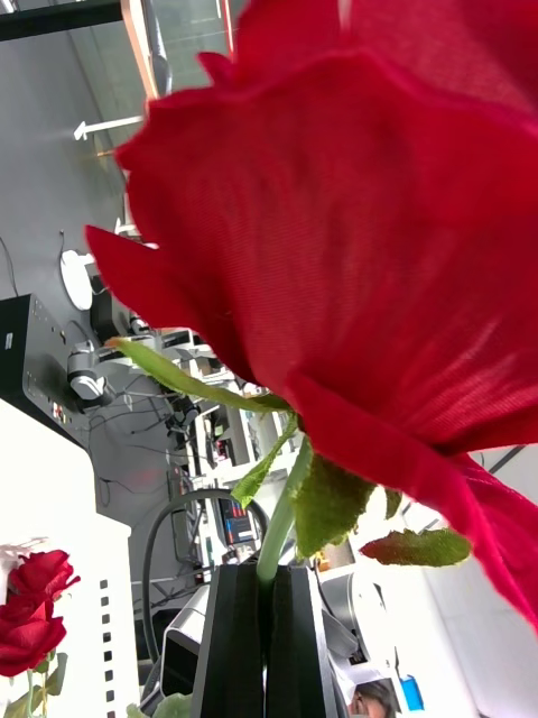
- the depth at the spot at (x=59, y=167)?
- Somewhere near 364.1 cm.
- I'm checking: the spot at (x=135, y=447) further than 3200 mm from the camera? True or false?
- True.
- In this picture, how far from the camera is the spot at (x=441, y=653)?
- The camera is 484.4 cm from the spot at (x=441, y=653).
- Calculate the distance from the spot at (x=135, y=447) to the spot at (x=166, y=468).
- About 104.0 cm apart.
